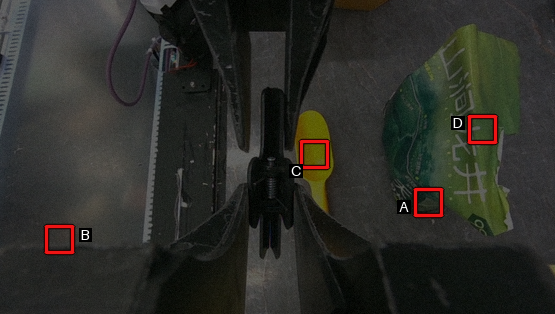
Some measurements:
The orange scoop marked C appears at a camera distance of 46.9 centimeters.
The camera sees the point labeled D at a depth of 30.1 centimeters.
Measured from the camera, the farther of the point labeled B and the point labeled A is the point labeled B.
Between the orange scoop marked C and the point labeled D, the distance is 23.1 centimeters.
